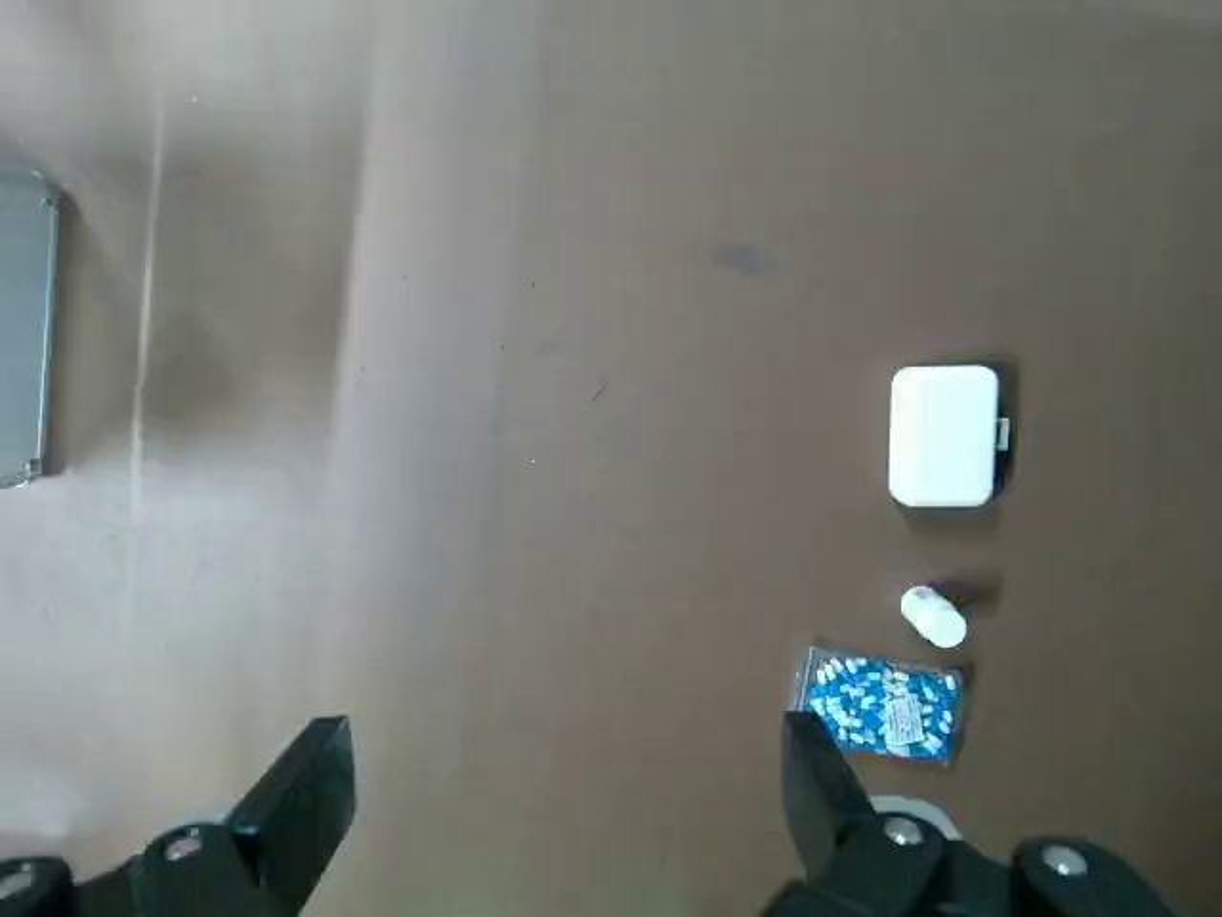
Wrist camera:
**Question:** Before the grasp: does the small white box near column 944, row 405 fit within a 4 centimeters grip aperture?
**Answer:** nope

